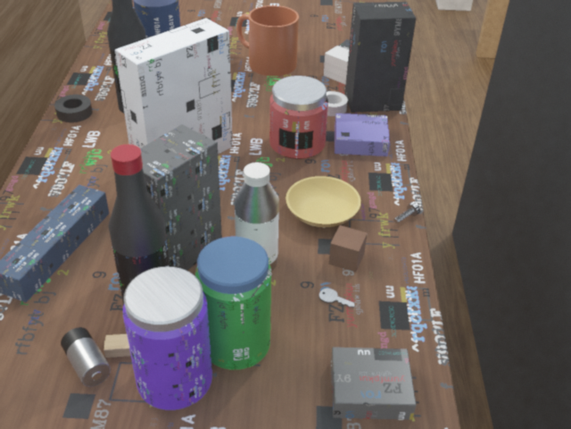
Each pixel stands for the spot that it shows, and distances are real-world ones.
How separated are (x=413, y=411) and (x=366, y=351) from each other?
8.2 cm

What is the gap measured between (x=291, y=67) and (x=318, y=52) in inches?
3.94

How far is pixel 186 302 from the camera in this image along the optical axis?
0.655 metres

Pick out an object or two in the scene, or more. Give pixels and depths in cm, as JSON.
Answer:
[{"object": "box", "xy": [372, 383], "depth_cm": 72.5}, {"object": "bottle", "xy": [135, 220], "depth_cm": 71.3}]

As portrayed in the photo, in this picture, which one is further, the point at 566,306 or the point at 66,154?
the point at 566,306

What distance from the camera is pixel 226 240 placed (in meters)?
0.726

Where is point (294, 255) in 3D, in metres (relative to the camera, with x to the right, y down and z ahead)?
(0.012, 0.054, 0.911)

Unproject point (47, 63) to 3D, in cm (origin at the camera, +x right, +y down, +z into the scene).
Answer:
(-50.9, -32.2, 146.5)

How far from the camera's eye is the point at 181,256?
859mm

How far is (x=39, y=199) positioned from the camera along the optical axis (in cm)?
98.5

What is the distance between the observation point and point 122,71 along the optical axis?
927mm

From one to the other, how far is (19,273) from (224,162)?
0.366 meters

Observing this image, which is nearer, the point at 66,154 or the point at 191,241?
the point at 191,241

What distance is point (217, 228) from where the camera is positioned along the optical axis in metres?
0.896

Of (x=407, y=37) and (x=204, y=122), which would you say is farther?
(x=407, y=37)

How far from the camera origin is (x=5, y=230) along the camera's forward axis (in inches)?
36.77

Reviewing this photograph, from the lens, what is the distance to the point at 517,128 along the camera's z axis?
1.497 m

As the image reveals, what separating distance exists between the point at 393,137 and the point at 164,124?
1.262 ft
